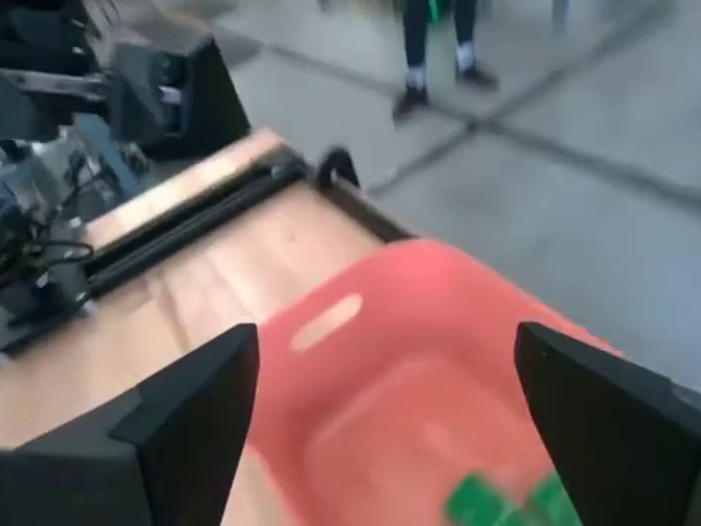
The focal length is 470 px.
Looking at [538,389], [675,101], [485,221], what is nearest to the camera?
[538,389]

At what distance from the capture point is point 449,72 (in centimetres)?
274.2

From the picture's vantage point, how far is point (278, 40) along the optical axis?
149.26 inches

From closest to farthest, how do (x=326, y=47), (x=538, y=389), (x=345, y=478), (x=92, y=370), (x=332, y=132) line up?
(x=538, y=389)
(x=345, y=478)
(x=92, y=370)
(x=332, y=132)
(x=326, y=47)

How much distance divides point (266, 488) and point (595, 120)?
2214 mm

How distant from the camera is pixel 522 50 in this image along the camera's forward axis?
2.745m

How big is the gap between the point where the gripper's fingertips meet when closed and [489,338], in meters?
0.232

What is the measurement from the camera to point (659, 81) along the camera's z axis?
217.2 centimetres

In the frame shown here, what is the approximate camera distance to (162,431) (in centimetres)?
6.1

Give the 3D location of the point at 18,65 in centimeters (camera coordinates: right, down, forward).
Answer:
(-19.7, -11.7, 27.5)

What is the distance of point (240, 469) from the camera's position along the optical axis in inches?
14.27

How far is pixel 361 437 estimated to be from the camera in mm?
354

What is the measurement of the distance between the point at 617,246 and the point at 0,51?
5.416 feet

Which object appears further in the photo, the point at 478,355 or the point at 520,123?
the point at 520,123

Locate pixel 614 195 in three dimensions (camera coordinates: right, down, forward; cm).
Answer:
(96.3, -24.8, 169.6)

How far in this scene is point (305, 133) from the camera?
2554 mm

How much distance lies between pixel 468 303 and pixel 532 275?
1.294 meters

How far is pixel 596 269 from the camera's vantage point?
1471 millimetres

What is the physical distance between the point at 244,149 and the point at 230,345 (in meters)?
0.680

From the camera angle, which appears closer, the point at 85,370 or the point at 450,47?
the point at 85,370

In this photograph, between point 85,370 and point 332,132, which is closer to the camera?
point 85,370

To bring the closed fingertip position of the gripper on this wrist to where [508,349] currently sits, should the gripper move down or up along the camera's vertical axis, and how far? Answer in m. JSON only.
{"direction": "down", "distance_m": 0.040}

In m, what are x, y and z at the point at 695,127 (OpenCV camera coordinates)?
(1.394, -0.545, 1.862)

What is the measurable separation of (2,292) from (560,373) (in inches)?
23.87

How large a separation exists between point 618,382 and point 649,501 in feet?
0.055

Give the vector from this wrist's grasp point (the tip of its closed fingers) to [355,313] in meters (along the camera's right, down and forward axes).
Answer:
(-0.007, 0.018, 0.223)

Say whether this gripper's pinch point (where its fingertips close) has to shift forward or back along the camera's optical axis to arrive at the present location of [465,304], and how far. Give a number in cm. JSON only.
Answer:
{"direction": "forward", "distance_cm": 21.6}
